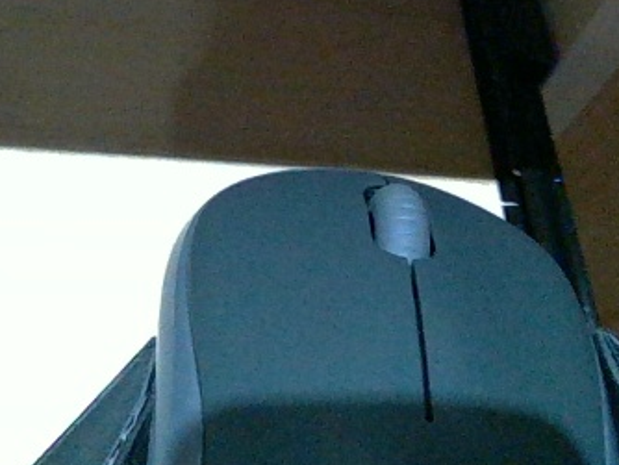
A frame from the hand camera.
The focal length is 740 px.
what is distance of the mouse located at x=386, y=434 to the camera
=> The camera is 0.074 m from the mouse located at x=386, y=434.
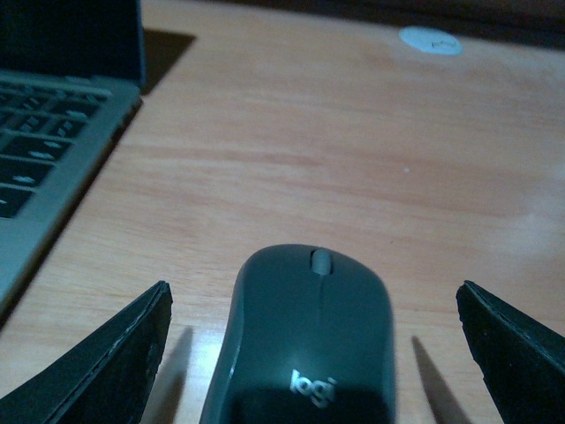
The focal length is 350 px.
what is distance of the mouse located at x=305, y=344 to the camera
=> The camera is 0.096 m from the mouse located at x=305, y=344.
